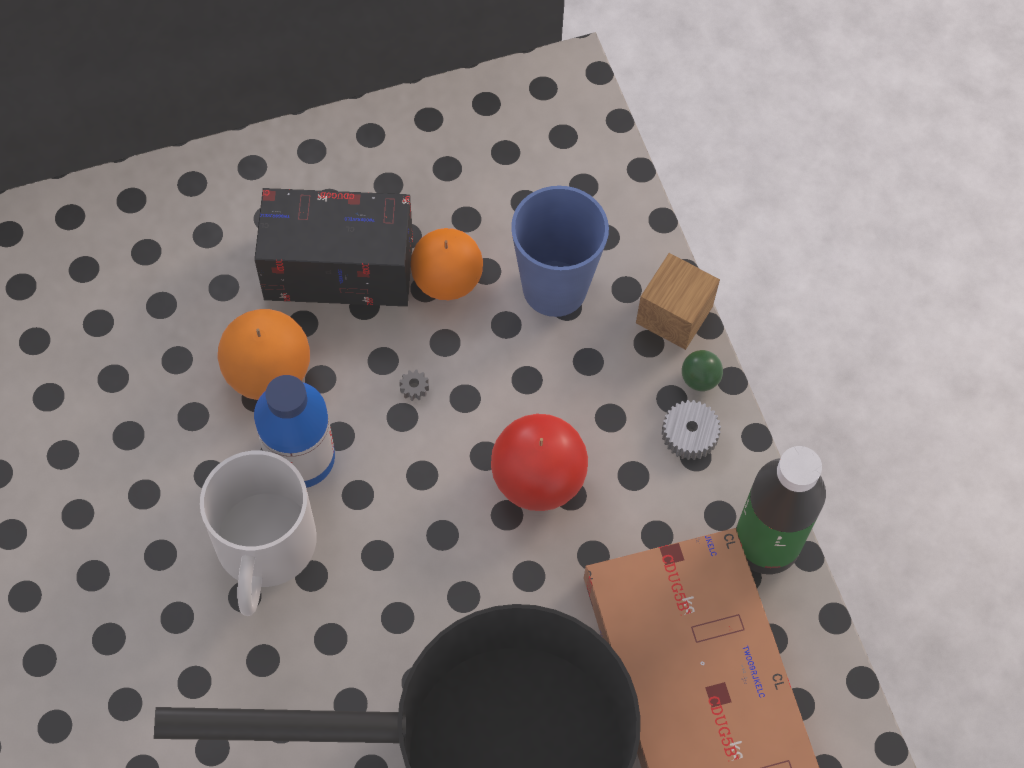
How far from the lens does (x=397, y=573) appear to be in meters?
1.358

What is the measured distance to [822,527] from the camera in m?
2.269

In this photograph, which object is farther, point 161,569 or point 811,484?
point 161,569

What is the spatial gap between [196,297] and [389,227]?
0.181 m

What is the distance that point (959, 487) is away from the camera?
229.6 cm

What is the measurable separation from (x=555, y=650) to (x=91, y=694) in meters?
0.352

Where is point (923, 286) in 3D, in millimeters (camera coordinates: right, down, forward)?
(574, -136, 2424)

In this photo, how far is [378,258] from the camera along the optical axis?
1396 mm

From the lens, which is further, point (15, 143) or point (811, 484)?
point (15, 143)

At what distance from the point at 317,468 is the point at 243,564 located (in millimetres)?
116

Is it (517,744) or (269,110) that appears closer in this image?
(517,744)

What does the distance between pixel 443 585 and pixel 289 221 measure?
1.050 ft

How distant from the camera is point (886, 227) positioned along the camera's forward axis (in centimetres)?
246.3

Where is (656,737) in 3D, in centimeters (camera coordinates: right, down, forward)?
(10.6, 26.0, 127.7)

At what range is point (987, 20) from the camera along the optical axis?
2620mm

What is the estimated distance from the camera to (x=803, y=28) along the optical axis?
2607 millimetres

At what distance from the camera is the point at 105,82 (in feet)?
5.185
